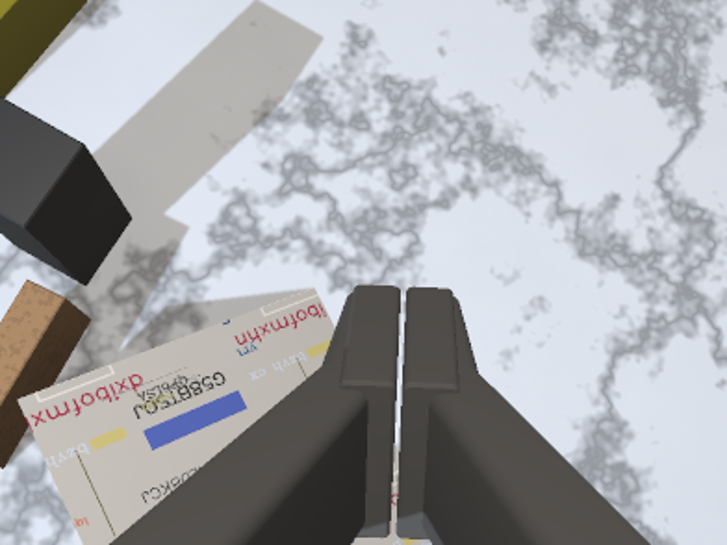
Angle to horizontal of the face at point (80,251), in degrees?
90 degrees
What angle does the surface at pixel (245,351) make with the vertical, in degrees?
68 degrees
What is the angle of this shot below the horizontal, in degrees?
76 degrees
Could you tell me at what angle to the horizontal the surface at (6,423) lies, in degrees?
90 degrees
